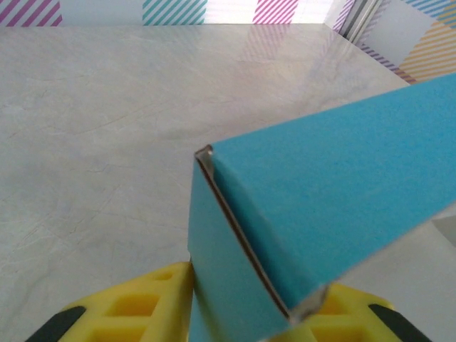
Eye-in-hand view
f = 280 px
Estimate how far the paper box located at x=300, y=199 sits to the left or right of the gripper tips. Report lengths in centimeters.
My estimate is 1.4 centimetres right.
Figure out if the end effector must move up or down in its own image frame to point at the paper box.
Up, in the camera frame.
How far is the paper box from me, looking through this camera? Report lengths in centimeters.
Its depth is about 5.6 centimetres.
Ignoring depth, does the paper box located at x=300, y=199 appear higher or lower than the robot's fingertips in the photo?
The paper box located at x=300, y=199 is higher in the photo.
